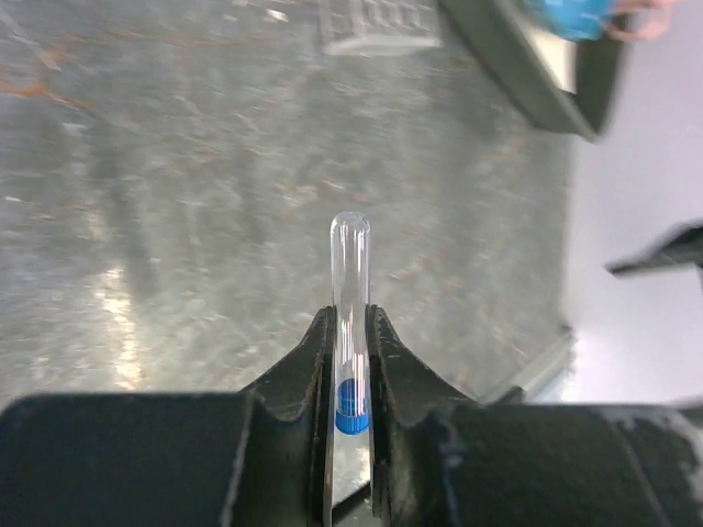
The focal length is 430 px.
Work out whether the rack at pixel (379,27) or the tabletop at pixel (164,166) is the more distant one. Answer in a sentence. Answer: In this photo, of the rack at pixel (379,27) and the tabletop at pixel (164,166), the more distant one is the rack.
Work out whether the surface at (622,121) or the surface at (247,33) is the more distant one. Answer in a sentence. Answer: In this photo, of the surface at (622,121) and the surface at (247,33), the more distant one is the surface at (622,121).
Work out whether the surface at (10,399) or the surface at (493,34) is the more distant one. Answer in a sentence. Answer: In this photo, of the surface at (10,399) and the surface at (493,34), the more distant one is the surface at (493,34).
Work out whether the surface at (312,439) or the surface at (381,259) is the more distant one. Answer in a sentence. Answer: In this photo, of the surface at (312,439) and the surface at (381,259), the more distant one is the surface at (381,259).
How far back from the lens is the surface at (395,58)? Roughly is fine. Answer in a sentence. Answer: The range from the camera to the surface at (395,58) is 0.32 m.
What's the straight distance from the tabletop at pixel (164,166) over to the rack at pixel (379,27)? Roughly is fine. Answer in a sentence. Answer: The distance from the tabletop at pixel (164,166) to the rack at pixel (379,27) is 0.15 m.
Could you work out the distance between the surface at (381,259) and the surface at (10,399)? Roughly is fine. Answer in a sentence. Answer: Measured in 3D, the distance from the surface at (381,259) to the surface at (10,399) is 0.24 m.
